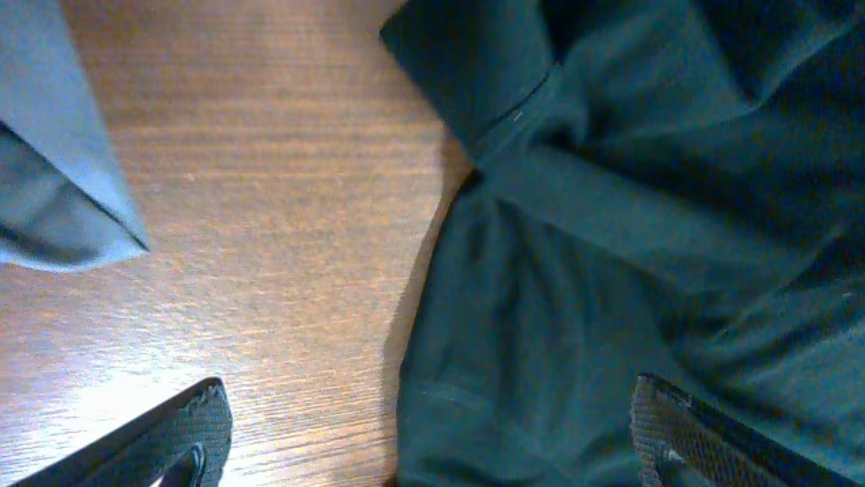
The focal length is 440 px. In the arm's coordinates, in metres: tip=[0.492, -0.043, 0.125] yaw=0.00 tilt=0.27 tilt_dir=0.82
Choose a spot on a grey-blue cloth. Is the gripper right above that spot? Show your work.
Grey-blue cloth: at (54, 177)
Spot straight below the gripper: (384, 245)
Error right in the image: about -0.103 m
Error up in the image: about 0.041 m
Image right, in the arm's axes = (cos(yaw), sin(yaw)) = (cos(0.00), sin(0.00)) = (1.000, 0.000)
Image up, in the arm's axes = (-sin(yaw), cos(yaw)) = (0.000, 1.000)
Move = error right * image right + error up * image up = -0.103 * (1.000, 0.000) + 0.041 * (0.000, 1.000) = (-0.103, 0.041) m
Goal = tip + move = (0.492, -0.043) + (-0.103, 0.041) = (0.389, -0.002) m
Distance to move = sqrt((-0.103)^2 + 0.041^2) = 0.111 m
Lined up (within 0.02 m)? 0.111 >= 0.02, so no
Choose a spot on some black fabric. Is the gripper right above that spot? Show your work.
Black fabric: at (622, 244)
Spot straight below the gripper: (384, 245)
Error right in the image: about 0.129 m
Error up in the image: about -0.004 m
Image right, in the arm's axes = (cos(yaw), sin(yaw)) = (cos(0.00), sin(0.00)) = (1.000, 0.000)
Image up, in the arm's axes = (-sin(yaw), cos(yaw)) = (0.000, 1.000)
Move = error right * image right + error up * image up = 0.129 * (1.000, 0.000) + (-0.004) * (0.000, 1.000) = (0.129, -0.004) m
Goal = tip + move = (0.492, -0.043) + (0.129, -0.004) = (0.621, -0.047) m
Distance to move = sqrt(0.129^2 + (-0.004)^2) = 0.129 m
Lined up (within 0.02 m)? 0.129 >= 0.02, so no
